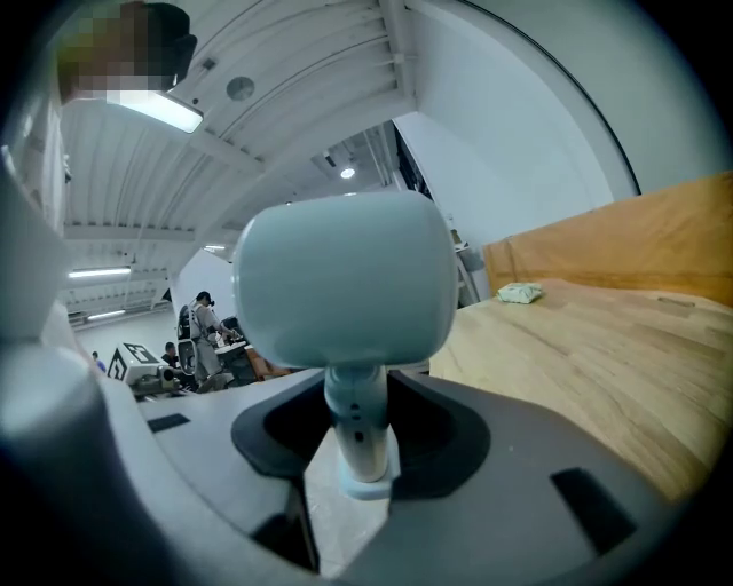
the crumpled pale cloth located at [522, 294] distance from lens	530 millimeters
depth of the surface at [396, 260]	54 millimeters
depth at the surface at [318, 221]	57 millimeters
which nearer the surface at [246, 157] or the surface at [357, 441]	the surface at [357, 441]
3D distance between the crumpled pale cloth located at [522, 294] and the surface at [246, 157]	2686 millimeters
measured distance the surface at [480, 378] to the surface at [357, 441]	364 millimeters
